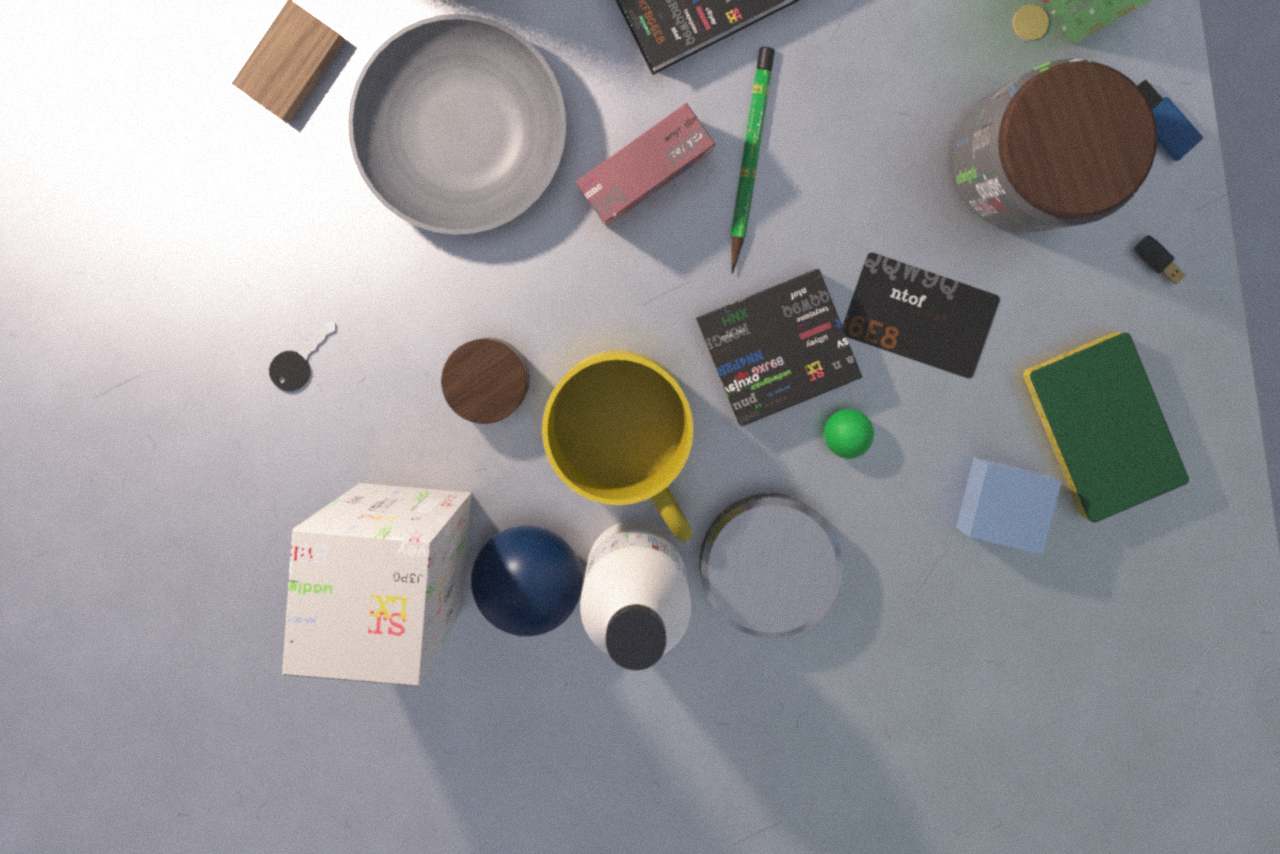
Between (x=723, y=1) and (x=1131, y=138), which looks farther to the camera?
(x=723, y=1)

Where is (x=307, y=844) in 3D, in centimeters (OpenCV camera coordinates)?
(-20.7, 26.0, 112.3)

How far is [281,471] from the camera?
3.630ft

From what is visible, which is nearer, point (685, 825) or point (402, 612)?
point (402, 612)

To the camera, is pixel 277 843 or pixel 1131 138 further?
pixel 277 843

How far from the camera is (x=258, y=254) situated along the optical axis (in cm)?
109.7

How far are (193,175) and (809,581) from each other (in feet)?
1.463

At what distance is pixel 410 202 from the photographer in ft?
3.530

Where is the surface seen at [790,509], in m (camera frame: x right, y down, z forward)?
(0.090, 0.049, 1.074)

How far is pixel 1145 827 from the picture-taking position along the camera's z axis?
112.4cm

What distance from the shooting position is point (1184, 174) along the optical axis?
43.10 inches

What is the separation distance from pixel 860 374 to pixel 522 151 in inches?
9.58

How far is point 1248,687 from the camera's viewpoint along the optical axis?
111.8 centimetres

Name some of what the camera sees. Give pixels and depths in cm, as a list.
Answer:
- bowl [456, 124]: 108.7 cm
- plug [1159, 258]: 108.7 cm

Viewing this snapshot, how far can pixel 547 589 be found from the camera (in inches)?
41.25

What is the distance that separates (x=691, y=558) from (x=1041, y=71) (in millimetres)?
358

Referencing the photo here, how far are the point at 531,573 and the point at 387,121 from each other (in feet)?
0.934

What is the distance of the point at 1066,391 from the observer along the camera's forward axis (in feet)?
3.537
